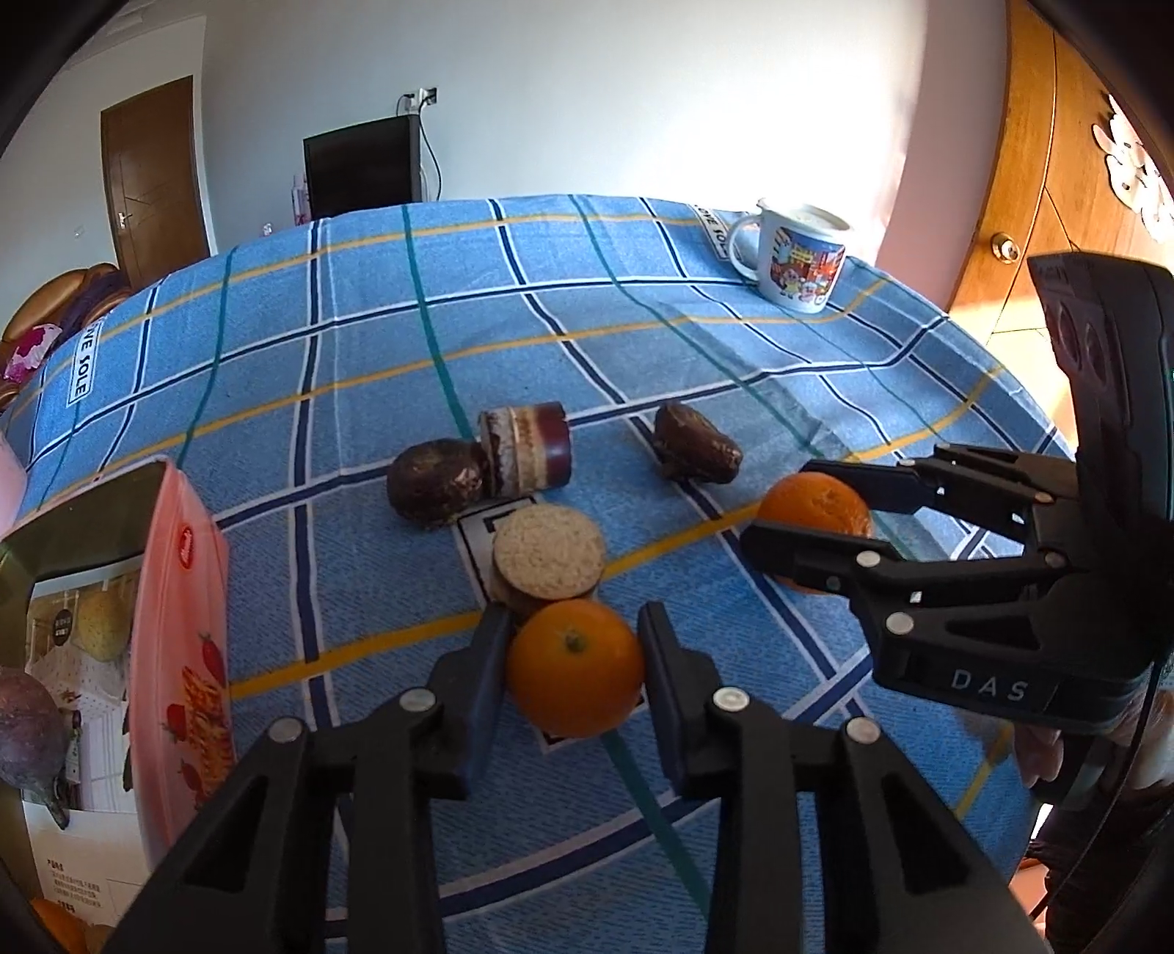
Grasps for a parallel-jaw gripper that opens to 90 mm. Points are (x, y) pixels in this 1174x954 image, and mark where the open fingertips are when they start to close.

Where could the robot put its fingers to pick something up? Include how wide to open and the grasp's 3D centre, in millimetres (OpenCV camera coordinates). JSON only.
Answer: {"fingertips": [[368, 511], [581, 453]], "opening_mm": 86, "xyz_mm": [-36, -8, 166]}

